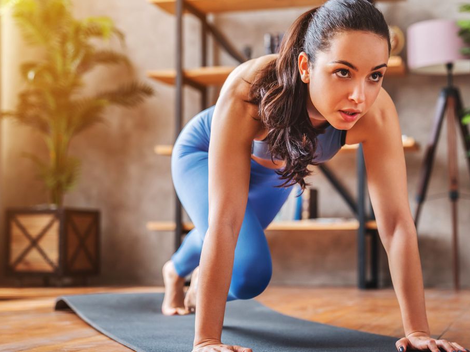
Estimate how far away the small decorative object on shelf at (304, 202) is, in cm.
364.3
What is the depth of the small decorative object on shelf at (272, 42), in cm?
360.2
